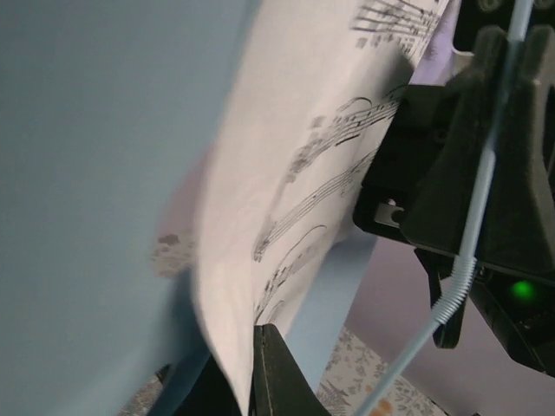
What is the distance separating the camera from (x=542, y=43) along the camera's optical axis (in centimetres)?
8.6

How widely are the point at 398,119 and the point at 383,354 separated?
811mm

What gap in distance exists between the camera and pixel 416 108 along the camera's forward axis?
0.166 m

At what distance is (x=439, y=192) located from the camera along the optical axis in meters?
0.122

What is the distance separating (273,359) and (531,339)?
23.3cm

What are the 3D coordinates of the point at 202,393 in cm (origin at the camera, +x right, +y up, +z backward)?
(-1.2, -2.9, -5.9)

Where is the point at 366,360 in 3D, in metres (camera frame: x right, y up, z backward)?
(0.190, -0.331, -0.829)

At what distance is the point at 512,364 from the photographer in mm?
771

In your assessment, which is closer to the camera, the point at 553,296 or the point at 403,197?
the point at 403,197

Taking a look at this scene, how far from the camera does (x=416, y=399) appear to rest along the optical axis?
797 millimetres

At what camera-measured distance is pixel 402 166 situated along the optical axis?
0.166 metres

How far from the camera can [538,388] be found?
0.755 m

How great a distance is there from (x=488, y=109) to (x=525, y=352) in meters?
0.214

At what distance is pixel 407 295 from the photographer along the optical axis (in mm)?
863

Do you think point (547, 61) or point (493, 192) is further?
point (493, 192)

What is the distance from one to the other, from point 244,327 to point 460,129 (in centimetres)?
7.7

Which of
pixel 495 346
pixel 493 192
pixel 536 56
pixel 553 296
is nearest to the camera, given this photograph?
pixel 536 56
